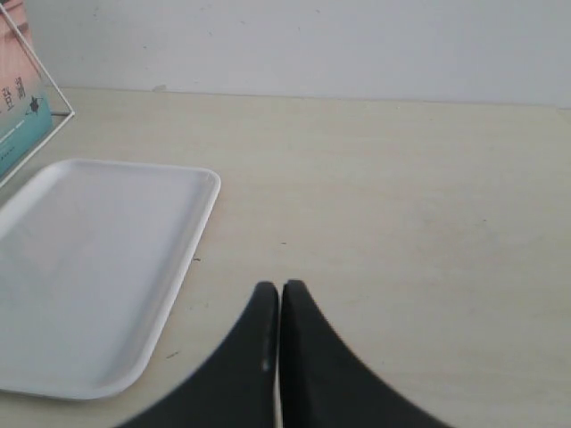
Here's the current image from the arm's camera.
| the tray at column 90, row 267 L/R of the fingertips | Left. |
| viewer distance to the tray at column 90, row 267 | 37.1cm. |
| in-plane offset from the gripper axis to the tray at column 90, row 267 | 15.9cm left / 11.4cm down. |
